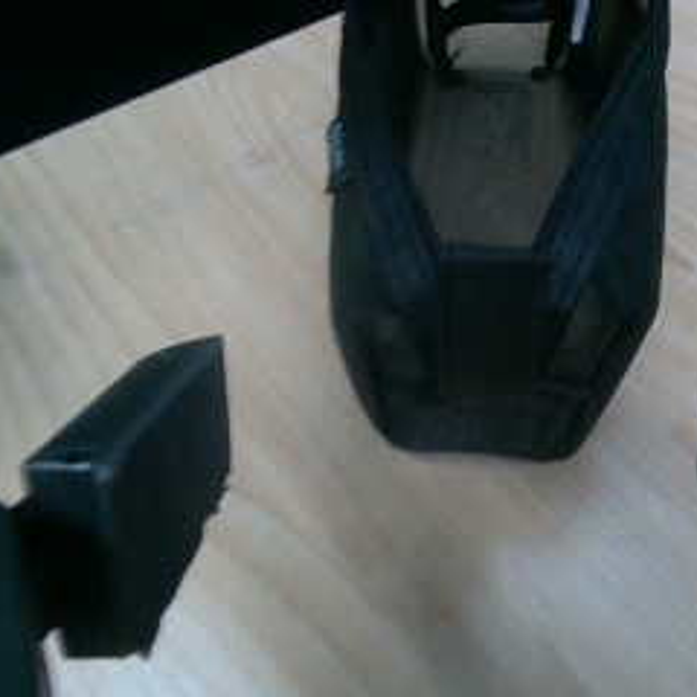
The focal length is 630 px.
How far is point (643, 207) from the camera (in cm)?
13.2
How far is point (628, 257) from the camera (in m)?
0.127
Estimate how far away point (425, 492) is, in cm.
16.7
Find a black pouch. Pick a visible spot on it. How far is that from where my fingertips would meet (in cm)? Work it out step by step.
Where the fingertips would meet: at (452, 384), depth ≈ 11.2 cm
Black pouch: at (500, 158), depth ≈ 25.1 cm
Forward = object depth - fingertip depth = 25.1 - 11.2 = 13.9 cm
Right of the fingertips ≈ 3.0 cm
Down from the fingertips ≈ -8.2 cm
Total distance = √(forward² + right² + down²) = √(13.9² + 3.0² + (-8.2)²) = 16.4 cm
